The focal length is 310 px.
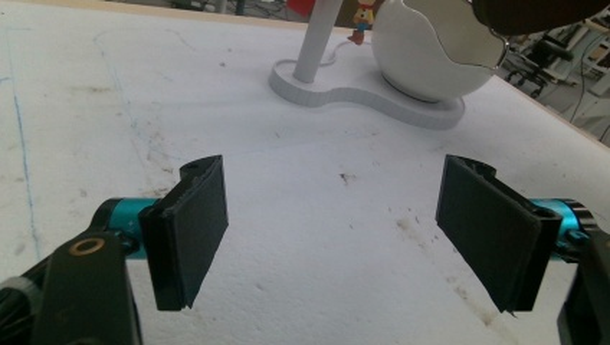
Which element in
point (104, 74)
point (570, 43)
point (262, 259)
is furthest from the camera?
point (570, 43)

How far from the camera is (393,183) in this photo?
0.239m

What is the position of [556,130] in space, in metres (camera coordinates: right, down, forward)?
(0.379, -0.064, 0.468)

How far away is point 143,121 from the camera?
20.2cm

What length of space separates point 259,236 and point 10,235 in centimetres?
10.6

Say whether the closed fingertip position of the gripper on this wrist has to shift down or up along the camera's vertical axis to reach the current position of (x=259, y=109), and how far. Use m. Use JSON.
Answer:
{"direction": "up", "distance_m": 0.058}

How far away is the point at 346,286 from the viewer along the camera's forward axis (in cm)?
16.3

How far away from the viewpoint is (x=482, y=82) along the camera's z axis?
30.6 centimetres

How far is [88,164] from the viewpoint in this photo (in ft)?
0.543

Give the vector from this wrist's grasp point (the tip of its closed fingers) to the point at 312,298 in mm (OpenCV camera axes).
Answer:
(-6, 54, 39)

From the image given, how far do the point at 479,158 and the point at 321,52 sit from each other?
0.191 metres

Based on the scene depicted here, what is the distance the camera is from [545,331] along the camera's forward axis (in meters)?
0.183

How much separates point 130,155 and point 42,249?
6.5cm

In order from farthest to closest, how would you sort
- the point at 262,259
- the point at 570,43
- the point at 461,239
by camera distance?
the point at 570,43, the point at 262,259, the point at 461,239

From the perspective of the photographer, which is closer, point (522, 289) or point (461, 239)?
point (522, 289)

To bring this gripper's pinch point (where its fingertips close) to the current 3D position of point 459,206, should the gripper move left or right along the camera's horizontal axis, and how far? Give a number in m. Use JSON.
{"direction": "right", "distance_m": 0.037}

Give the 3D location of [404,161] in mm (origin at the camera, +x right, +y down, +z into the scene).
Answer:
(85, -9, 267)

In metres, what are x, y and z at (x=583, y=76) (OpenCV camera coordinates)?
(2.456, -0.847, 2.739)

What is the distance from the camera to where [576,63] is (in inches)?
109.77

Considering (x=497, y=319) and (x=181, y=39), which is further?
(x=181, y=39)

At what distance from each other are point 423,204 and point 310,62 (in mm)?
152

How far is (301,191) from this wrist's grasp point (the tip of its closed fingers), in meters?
0.089

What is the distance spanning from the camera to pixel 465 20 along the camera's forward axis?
339 millimetres

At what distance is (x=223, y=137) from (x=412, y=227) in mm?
142

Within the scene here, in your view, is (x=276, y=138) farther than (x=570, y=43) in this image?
No

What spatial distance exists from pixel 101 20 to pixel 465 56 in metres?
0.363

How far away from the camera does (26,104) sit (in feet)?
0.596
